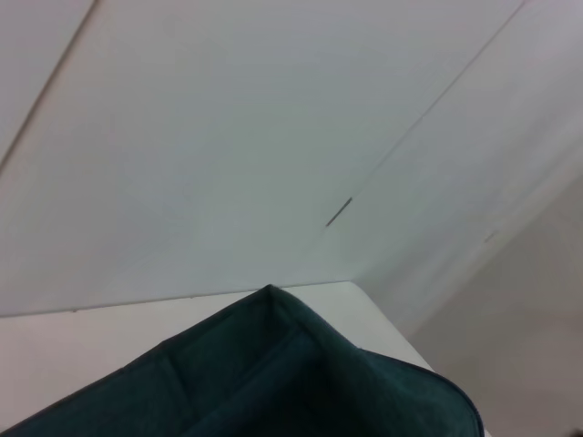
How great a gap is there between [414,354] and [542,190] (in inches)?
26.73

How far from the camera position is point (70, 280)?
39.3 cm

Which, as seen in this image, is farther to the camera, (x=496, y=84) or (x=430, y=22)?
(x=496, y=84)

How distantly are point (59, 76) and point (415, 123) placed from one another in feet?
1.23

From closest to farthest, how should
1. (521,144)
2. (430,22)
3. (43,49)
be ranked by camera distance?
(43,49)
(430,22)
(521,144)

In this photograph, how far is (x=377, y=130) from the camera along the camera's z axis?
1.691 ft

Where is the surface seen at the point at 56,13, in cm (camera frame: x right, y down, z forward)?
(-10.0, -9.1, 24.5)

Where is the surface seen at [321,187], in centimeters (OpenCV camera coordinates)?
(3.4, -3.3, 53.1)

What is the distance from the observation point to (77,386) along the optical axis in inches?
14.79

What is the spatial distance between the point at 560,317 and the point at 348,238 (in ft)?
3.52

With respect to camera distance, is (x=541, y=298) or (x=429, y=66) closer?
(x=429, y=66)

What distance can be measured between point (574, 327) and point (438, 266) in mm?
584

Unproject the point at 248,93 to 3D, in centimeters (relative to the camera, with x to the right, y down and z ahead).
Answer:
(-2.5, -8.3, 36.1)

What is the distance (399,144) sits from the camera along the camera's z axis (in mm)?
568

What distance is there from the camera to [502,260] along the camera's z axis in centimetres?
157.5

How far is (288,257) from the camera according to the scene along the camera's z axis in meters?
0.61

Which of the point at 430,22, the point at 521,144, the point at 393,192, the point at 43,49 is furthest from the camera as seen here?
the point at 521,144

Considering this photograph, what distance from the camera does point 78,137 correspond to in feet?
0.99

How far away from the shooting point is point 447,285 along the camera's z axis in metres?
1.43

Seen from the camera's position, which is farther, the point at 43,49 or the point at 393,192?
the point at 393,192

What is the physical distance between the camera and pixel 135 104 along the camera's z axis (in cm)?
30.9

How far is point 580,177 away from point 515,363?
53.8 centimetres

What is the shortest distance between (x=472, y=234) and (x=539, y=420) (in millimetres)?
717
